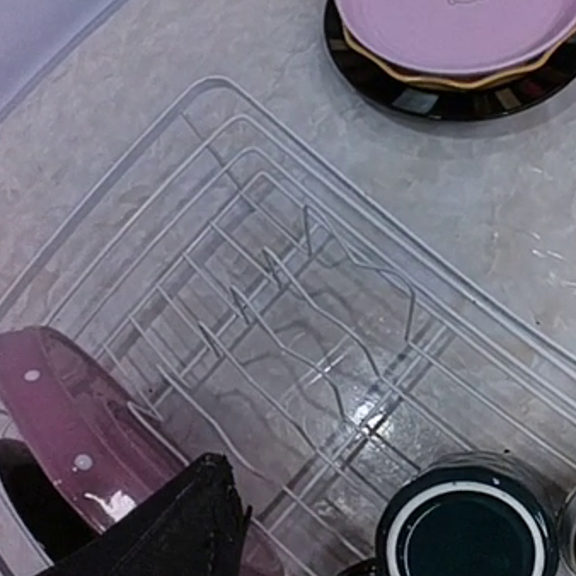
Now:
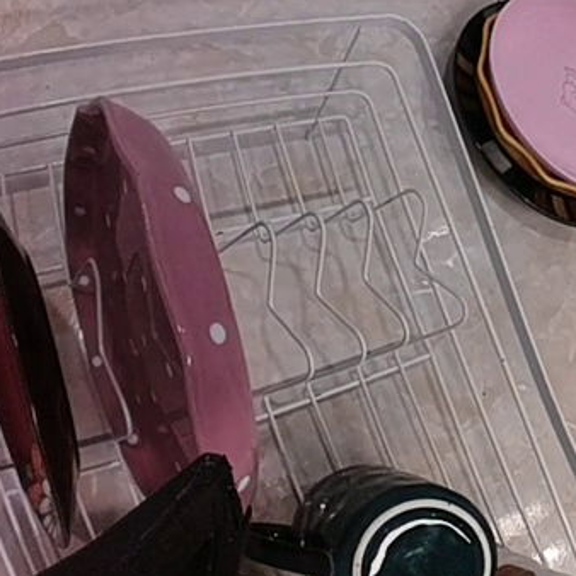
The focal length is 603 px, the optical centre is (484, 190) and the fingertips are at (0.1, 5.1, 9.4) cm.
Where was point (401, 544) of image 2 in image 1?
[426, 536]
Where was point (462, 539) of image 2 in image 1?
[487, 507]
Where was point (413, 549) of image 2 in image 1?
[443, 535]
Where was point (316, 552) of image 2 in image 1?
[369, 574]
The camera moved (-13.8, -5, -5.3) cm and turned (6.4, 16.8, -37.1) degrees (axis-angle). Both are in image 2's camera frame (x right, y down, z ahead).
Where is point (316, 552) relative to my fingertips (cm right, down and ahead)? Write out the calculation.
Same point in image 1: (369, 574)
Lens distortion: too large to triangulate
Depth ≈ 23.0 cm
Right of the camera ≈ -7.6 cm
Down from the camera ≈ 16.3 cm
From the fingertips = (right, down, depth) - fingertips = (-7.6, 16.3, 23.0) - (0.1, 5.1, 9.4) = (-7.7, 11.2, 13.6) cm
Between the fingers? no
